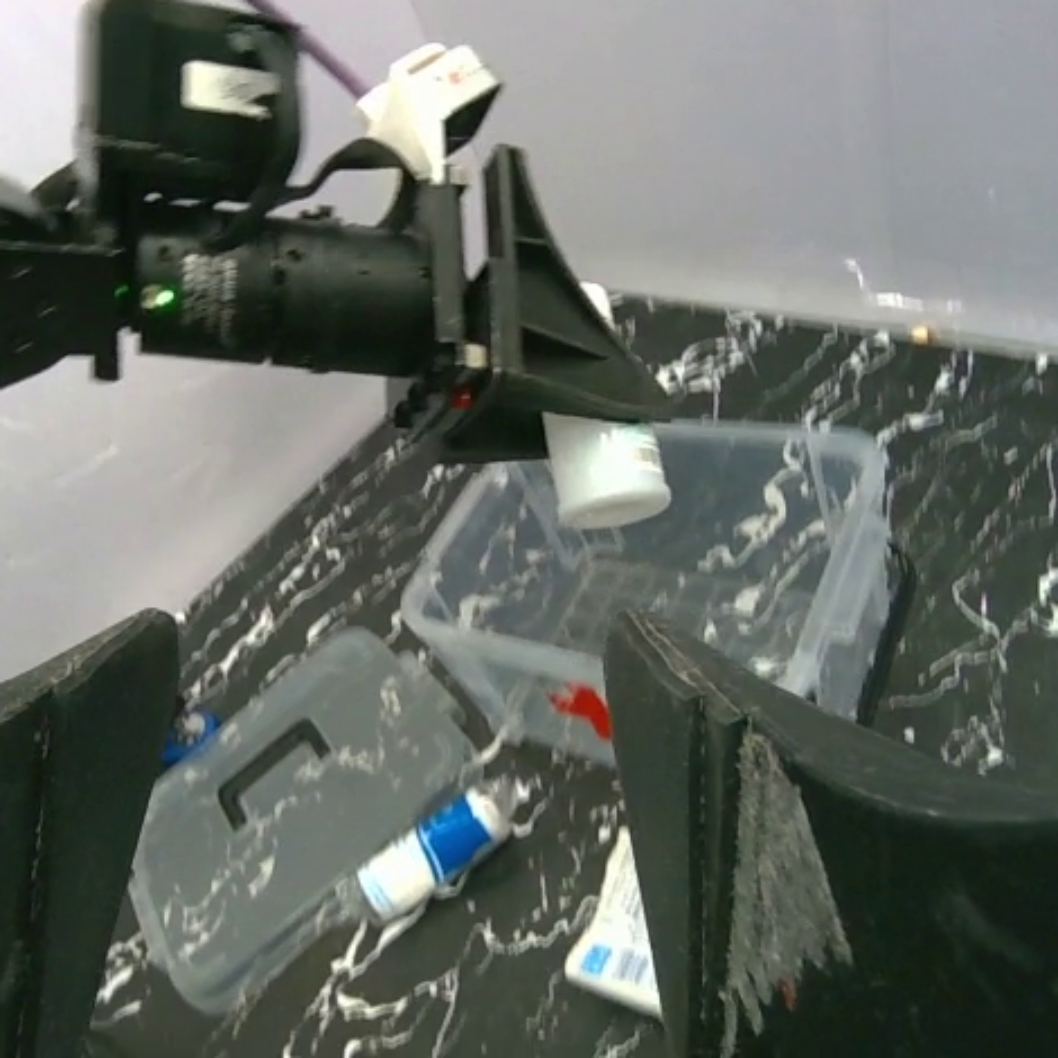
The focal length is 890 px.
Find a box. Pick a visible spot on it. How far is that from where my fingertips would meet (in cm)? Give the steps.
Where the fingertips would meet: at (389, 626), depth ≈ 14.9 cm
Box: at (764, 557), depth ≈ 54.0 cm
Ahead = object depth − fingertip depth = 54.0 − 14.9 = 39.1 cm
Right of the fingertips ≈ 20.7 cm
Down from the fingertips ≈ 0.2 cm
Straight-line distance = √(ahead² + right² + down²) = √(39.1² + 20.7² + 0.2²) = 44.2 cm
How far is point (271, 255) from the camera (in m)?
0.313
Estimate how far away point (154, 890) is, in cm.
57.3
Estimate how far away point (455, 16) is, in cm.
76.1
